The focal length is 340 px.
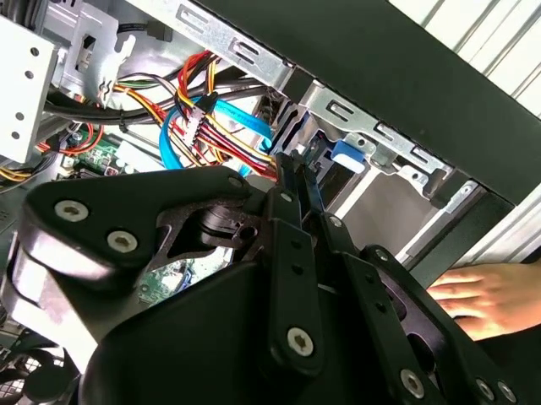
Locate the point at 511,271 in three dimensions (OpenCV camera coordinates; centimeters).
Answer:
(29.5, 8.6, 40.3)

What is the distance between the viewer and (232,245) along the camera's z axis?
113 millimetres

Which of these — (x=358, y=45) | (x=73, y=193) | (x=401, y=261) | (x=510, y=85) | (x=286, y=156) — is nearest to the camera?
(x=73, y=193)

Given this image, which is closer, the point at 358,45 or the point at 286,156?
the point at 358,45

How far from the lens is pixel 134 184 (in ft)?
0.282

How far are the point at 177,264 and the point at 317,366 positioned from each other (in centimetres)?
33.7

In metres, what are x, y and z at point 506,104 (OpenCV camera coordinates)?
(0.100, -0.041, 0.140)

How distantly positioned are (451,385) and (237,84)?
0.666 ft

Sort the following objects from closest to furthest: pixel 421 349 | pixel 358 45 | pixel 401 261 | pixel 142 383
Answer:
pixel 142 383 < pixel 421 349 < pixel 358 45 < pixel 401 261

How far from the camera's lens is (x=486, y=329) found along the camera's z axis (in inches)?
15.30

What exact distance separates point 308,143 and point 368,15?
6.7cm

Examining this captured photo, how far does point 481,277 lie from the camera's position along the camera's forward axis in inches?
15.76

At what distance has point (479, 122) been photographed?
0.472 feet

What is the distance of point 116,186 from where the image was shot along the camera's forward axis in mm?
82

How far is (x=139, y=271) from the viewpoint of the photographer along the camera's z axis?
68mm

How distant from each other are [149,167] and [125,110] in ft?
0.234

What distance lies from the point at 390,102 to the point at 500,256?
1.229 feet

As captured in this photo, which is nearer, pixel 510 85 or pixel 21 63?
pixel 21 63

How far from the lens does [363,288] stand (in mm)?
89

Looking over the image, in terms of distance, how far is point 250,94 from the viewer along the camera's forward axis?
231 millimetres

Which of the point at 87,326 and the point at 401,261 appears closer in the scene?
the point at 87,326

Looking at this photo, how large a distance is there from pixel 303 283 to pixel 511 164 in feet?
0.438

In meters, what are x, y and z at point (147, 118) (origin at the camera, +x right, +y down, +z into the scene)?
(-0.094, -0.064, 0.258)
